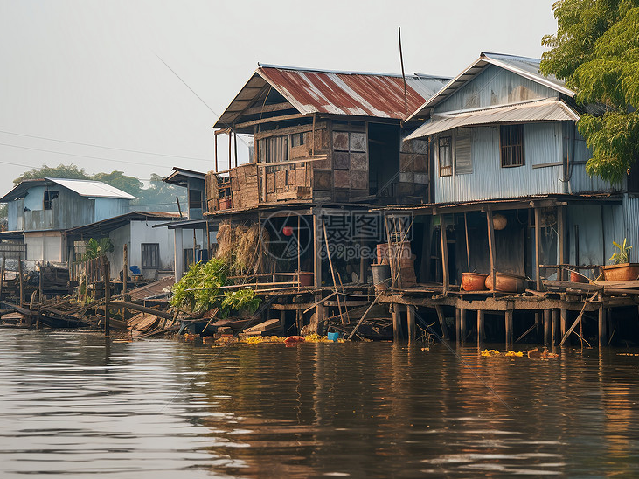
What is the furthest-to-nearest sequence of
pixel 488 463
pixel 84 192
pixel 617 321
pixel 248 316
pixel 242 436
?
pixel 84 192 > pixel 248 316 > pixel 617 321 > pixel 242 436 > pixel 488 463

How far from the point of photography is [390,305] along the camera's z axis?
27.1 m

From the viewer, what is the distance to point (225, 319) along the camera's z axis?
2945 centimetres

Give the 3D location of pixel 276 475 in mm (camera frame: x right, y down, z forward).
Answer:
(-393, 2164, 8534)

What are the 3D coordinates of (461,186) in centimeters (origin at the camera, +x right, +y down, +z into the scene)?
(419, -155, 2716)

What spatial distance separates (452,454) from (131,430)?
4.03 m

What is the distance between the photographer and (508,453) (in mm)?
9460

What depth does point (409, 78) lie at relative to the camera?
34855 millimetres

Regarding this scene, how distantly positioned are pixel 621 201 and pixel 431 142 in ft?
26.1

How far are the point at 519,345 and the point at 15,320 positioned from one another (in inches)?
926

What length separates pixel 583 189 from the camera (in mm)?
24075

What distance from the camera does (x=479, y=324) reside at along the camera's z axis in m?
24.1

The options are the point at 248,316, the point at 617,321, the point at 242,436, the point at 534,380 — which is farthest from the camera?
the point at 248,316

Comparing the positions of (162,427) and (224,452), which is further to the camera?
(162,427)

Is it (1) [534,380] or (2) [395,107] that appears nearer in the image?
(1) [534,380]

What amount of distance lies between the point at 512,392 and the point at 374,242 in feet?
52.8

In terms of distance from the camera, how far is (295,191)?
29.7 meters

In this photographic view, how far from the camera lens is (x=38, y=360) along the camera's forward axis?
867 inches

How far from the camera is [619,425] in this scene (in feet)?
36.5

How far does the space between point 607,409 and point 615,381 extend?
3282 mm

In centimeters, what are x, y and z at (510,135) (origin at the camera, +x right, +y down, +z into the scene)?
(533, -288, 2571)

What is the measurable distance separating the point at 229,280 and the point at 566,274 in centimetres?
1169
